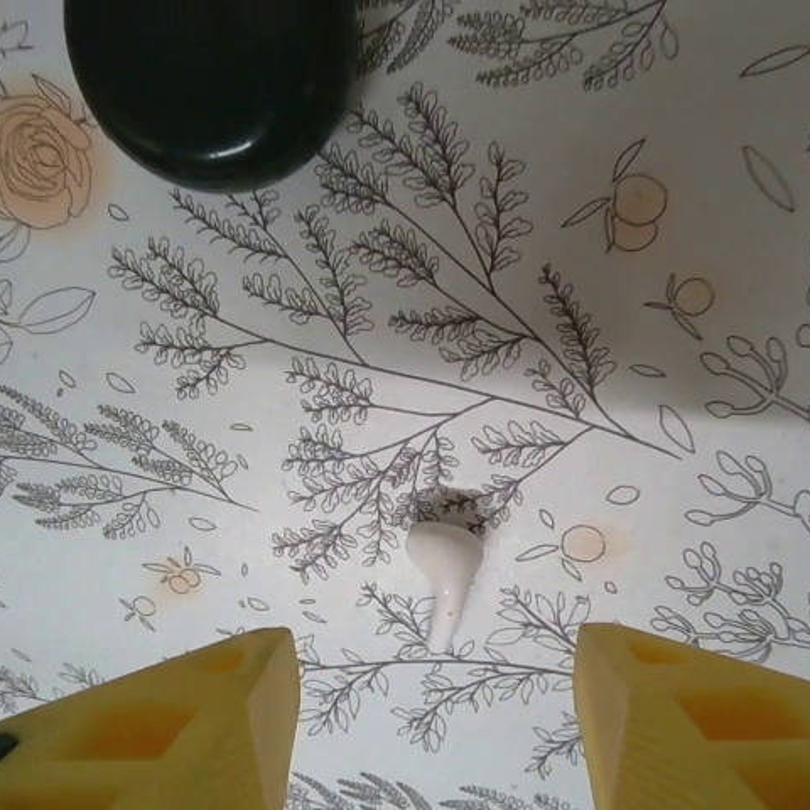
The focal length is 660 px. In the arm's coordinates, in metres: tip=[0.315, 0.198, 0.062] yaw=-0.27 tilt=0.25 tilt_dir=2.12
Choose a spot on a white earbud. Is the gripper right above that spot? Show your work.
White earbud: pixel (446, 566)
Spot straight below the gripper: (476, 510)
Error right in the picture ≈ -0.006 m
Error up in the picture ≈ -0.012 m
Picture right, in the arm's axes = (cos(yaw), sin(yaw)) = (cos(-0.27), sin(-0.27)) = (0.964, -0.267)
Picture up, in the arm's axes = (-sin(yaw), cos(yaw)) = (0.267, 0.964)
Move = error right · picture right + error up · picture up = -0.006 · (0.964, -0.267) + (-0.012) · (0.267, 0.964) = (-0.009, -0.010) m
New position = tip + move = (0.315, 0.198) + (-0.009, -0.010) = (0.306, 0.188) m
Distance to move = √((-0.009)² + (-0.010)²) = 0.013 m
Lined up (within 0.02 m)? 0.013 < 0.02, so yes
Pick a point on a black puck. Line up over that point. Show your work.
Black puck: pixel (213, 85)
Spot straight below the gripper: (476, 510)
Error right in the picture ≈ -0.040 m
Error up in the picture ≈ 0.081 m
Picture right, in the arm's axes = (cos(yaw), sin(yaw)) = (cos(-0.27), sin(-0.27)) = (0.964, -0.267)
Picture up, in the arm's axes = (-sin(yaw), cos(yaw)) = (0.267, 0.964)
Move = error right · picture right + error up · picture up = -0.040 · (0.964, -0.267) + 0.081 · (0.267, 0.964) = (-0.017, 0.089) m
New position = tip + move = (0.315, 0.198) + (-0.017, 0.089) = (0.298, 0.287) m
Distance to move = √((-0.017)² + 0.089²) = 0.091 m
Already lined up (within 0.02 m)? 0.091 ≥ 0.02, so no
